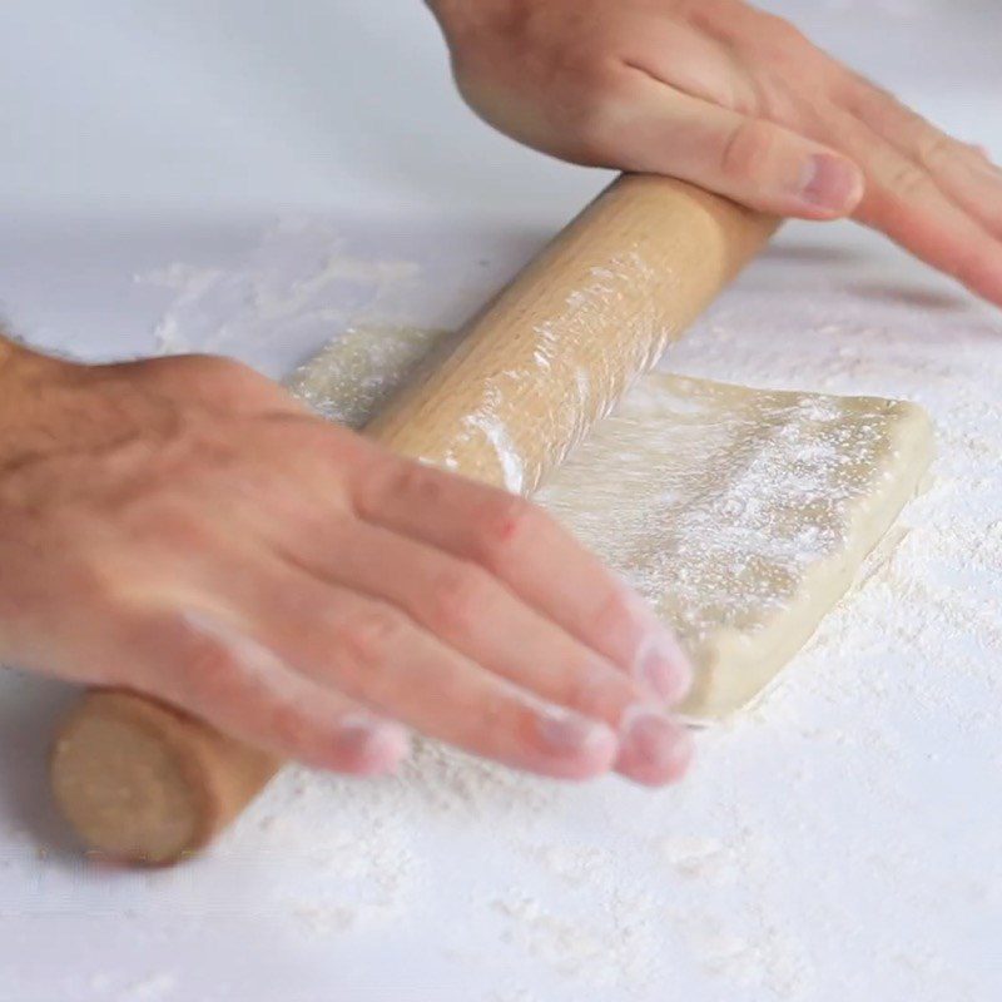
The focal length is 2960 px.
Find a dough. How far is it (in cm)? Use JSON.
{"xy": [702, 500], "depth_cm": 69.9}
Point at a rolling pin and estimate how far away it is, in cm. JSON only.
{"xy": [461, 431], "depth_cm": 66.7}
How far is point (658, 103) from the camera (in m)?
0.80
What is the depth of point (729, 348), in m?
0.81
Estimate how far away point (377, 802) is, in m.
0.62
